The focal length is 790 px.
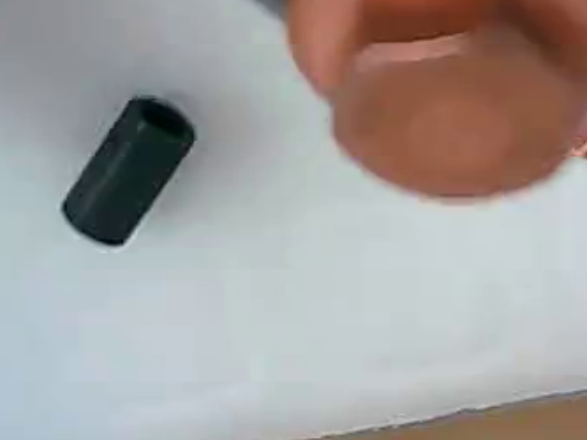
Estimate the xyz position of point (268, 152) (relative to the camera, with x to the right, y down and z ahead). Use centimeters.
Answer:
(-0.8, -2.3, 27.2)

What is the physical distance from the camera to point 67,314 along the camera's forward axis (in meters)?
0.277

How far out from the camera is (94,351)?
278 millimetres

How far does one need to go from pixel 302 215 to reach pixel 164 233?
0.158 feet

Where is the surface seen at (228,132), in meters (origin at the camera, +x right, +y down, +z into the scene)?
(-0.022, -0.030, 0.271)

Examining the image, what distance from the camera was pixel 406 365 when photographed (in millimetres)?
276

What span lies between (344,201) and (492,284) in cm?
5.7

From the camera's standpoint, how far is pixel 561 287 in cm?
27.2

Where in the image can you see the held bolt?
[462,55]

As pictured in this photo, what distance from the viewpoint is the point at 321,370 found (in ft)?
0.906

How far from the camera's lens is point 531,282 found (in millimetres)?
273

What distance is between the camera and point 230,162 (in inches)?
10.72

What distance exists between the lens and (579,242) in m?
0.270

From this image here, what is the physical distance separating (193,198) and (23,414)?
98mm

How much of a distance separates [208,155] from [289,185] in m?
0.030
